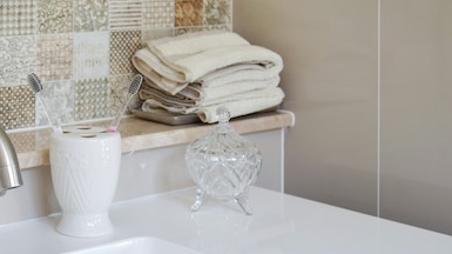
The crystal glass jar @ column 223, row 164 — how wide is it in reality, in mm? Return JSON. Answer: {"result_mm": 85}
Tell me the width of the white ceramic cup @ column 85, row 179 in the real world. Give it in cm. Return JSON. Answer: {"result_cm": 7.0}
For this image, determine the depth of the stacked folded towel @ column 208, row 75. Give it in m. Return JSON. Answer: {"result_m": 1.769}
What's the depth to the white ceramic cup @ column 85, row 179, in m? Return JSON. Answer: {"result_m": 1.580}
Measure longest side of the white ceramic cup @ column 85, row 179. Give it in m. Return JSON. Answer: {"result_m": 0.120}
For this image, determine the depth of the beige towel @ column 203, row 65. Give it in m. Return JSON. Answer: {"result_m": 1.755}
